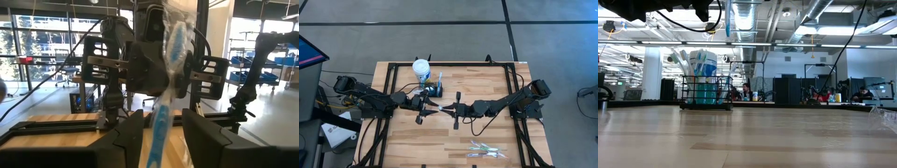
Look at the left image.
Is the toothbrush at pixel (161, 116) on the gripper's line, within 1 in?
Answer:
yep
